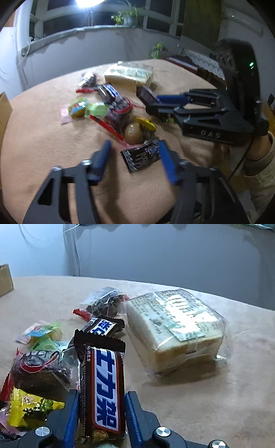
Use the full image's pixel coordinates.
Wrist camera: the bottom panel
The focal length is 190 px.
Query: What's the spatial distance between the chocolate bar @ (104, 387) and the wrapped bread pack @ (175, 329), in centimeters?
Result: 9.6
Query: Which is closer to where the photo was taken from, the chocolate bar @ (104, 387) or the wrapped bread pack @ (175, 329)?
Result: chocolate bar
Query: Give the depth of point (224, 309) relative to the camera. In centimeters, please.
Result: 29.1
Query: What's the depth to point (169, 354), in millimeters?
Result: 158
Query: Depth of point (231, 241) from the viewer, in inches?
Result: 23.5
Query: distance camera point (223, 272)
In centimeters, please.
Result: 66.9
